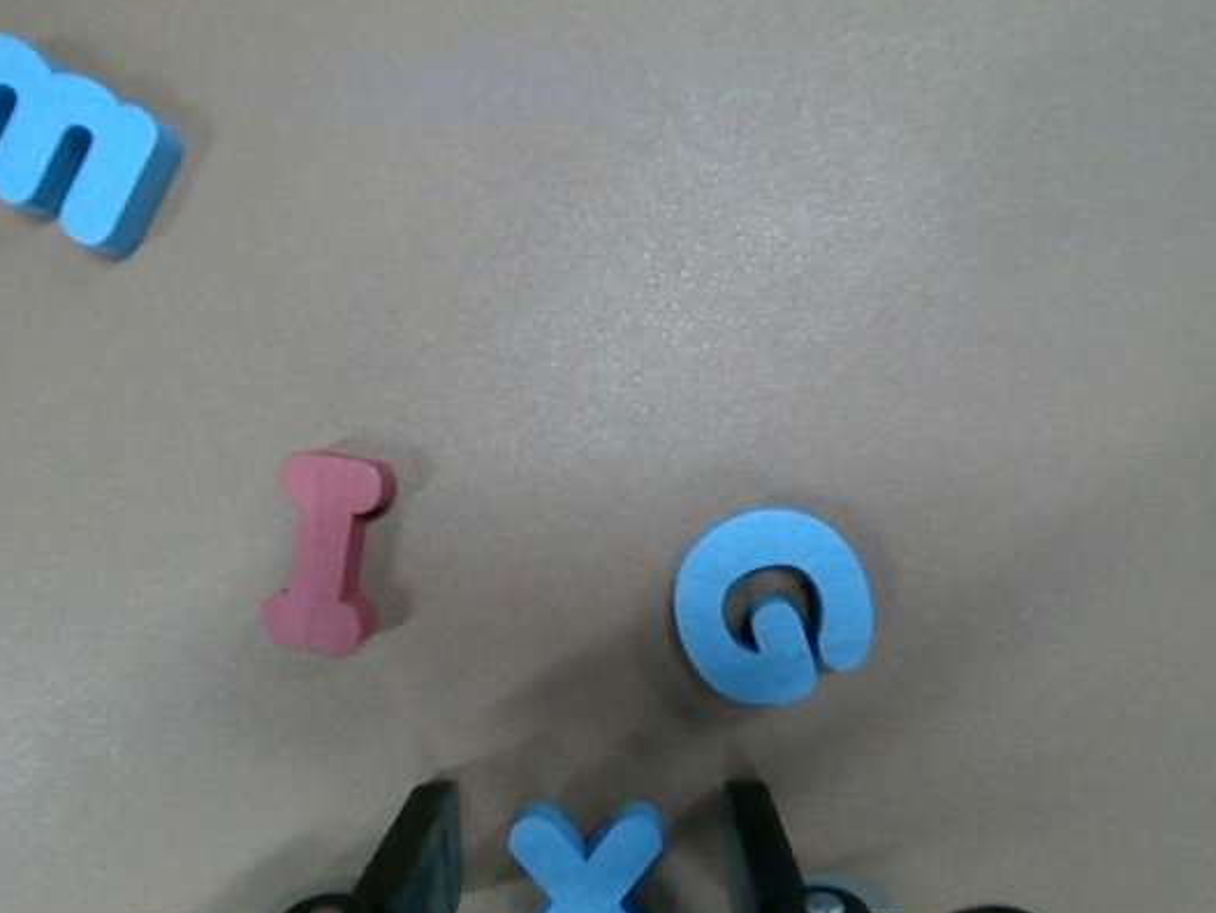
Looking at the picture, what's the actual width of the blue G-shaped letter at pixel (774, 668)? Close to 3.1 cm.
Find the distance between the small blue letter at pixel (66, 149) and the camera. About 14.5 cm.
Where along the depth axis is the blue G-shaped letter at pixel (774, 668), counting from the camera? The blue G-shaped letter at pixel (774, 668) sits about 14.5 cm away.
